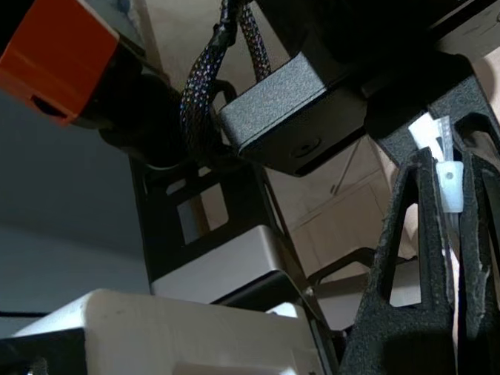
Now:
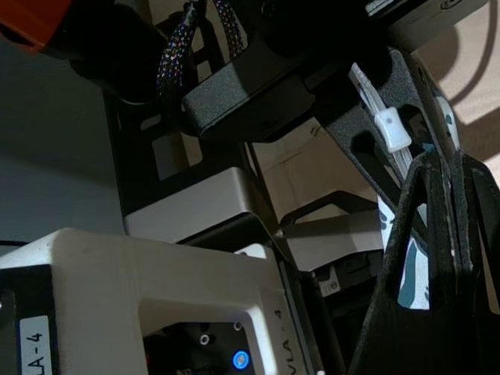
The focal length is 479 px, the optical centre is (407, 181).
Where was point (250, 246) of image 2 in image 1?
[280, 305]
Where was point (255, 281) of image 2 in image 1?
[287, 342]
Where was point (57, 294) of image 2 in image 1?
[90, 360]
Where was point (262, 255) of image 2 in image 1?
[293, 314]
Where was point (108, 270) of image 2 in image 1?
[141, 333]
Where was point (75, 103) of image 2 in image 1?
[101, 177]
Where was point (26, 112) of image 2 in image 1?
[54, 188]
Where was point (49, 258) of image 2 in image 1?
[82, 321]
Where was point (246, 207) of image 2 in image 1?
[274, 265]
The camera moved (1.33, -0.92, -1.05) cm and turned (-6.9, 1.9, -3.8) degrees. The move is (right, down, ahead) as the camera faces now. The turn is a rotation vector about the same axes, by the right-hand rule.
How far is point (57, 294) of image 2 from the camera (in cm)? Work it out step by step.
In image 1: (90, 360)
Lens distortion: too large to triangulate
Depth: about 22.6 cm
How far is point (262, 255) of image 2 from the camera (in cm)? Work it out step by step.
In image 1: (293, 314)
Lens distortion: small
With the camera's turn undone = (293, 314) rotated by (6.9, -1.9, 3.8) degrees = (273, 246)
Disparity in x = 273 - 262 = 11 px
Pixels from centre = 273 - 407 = -134 px
Depth = (focal length * move right - pixels from centre * move ahead) / disparity = (479 * 1.33 - (-134) * (-1.05)) / 11 = (637.07 - 140.7) / 11 = 496.37 / 11 = 45.1 cm
